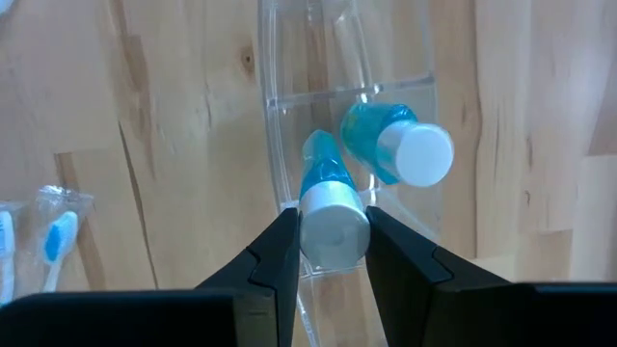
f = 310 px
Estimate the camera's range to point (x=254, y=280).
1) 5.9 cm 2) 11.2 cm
1
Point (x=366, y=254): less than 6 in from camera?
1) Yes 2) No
1
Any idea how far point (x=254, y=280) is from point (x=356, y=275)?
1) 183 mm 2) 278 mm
1
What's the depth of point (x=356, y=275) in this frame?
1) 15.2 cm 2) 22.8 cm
2
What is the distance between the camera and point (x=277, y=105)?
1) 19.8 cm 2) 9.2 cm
1
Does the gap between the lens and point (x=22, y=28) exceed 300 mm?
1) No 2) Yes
1
